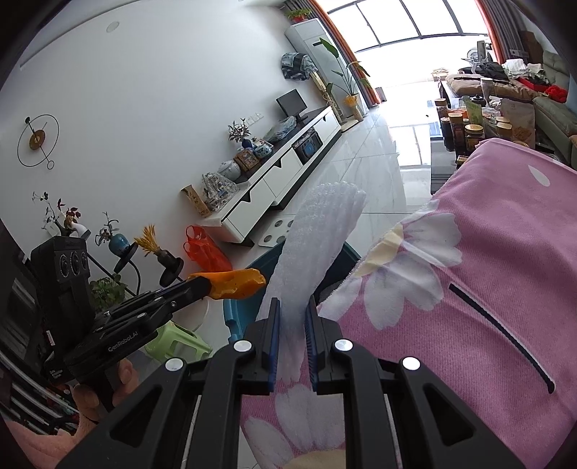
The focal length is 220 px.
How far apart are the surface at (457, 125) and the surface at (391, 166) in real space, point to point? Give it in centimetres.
Roughly 96.1 cm.

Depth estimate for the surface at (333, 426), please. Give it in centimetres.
Its depth is about 10.7 cm.

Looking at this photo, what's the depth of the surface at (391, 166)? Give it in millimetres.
That's 1531 mm.

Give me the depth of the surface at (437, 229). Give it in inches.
Looks like 6.1 in.

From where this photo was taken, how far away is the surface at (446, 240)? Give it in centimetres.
About 14.6 cm from the camera.

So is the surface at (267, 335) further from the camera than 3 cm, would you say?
yes

